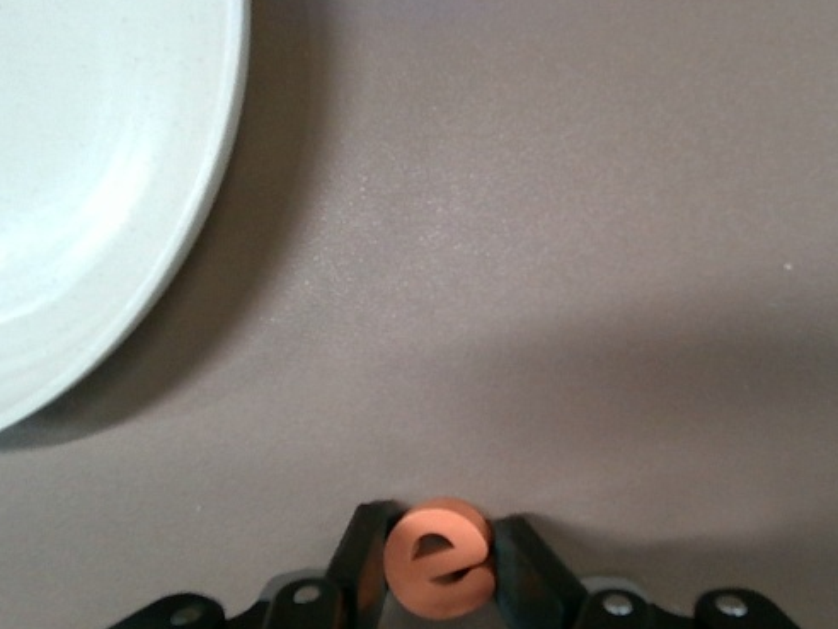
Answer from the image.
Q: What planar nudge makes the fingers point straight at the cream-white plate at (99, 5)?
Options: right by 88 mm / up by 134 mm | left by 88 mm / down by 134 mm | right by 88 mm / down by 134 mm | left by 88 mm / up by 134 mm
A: left by 88 mm / up by 134 mm
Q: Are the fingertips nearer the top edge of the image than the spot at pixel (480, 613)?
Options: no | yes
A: yes
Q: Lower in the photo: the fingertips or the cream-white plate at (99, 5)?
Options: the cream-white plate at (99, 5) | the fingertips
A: the fingertips
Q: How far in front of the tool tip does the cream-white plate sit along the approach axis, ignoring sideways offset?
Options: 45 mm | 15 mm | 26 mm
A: 15 mm
